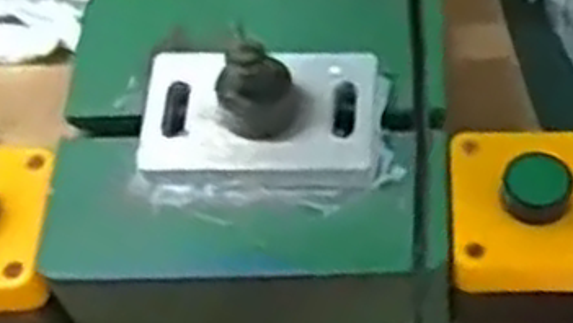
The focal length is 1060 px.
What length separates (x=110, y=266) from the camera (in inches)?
17.18

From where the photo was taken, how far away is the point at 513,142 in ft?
1.441

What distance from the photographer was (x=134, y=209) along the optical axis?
44.3 centimetres

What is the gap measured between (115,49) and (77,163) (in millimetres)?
58

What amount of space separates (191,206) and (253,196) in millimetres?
25

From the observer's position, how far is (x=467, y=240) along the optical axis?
414mm

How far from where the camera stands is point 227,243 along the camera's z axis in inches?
16.93

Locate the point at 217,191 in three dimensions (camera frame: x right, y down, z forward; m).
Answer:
(-0.028, 0.013, 0.442)

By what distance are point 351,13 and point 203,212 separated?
13.5 cm

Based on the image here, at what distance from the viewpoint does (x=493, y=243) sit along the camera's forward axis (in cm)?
41.2

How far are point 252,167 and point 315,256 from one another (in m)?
0.050

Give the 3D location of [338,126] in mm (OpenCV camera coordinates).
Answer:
(22, -14, 440)

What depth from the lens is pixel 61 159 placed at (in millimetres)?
461

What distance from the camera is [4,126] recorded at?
0.548 m

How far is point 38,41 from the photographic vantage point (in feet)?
1.876

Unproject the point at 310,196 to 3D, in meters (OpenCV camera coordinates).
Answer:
(0.010, 0.014, 0.435)

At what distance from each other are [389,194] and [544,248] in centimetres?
6.7
